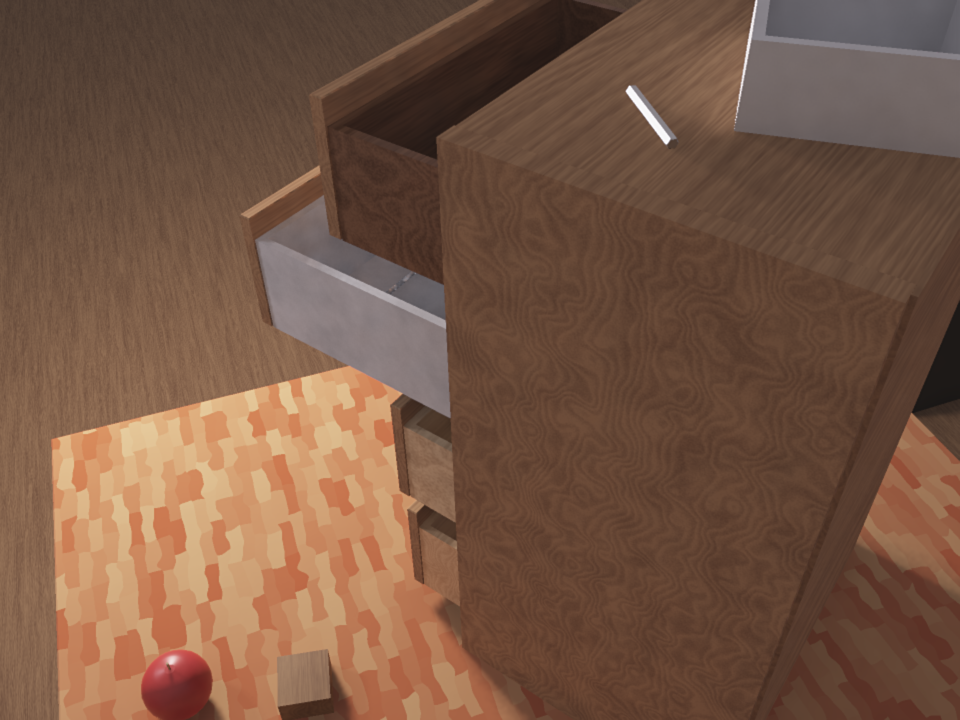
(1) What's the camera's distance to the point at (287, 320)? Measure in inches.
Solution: 34.0 in
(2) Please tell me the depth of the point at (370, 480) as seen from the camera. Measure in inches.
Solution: 44.8 in
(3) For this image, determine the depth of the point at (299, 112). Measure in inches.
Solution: 142.0 in
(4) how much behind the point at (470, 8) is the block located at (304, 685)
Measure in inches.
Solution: 5.4 in
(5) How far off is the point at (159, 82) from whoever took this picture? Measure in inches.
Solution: 150.2 in
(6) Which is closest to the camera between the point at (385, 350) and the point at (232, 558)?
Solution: the point at (385, 350)
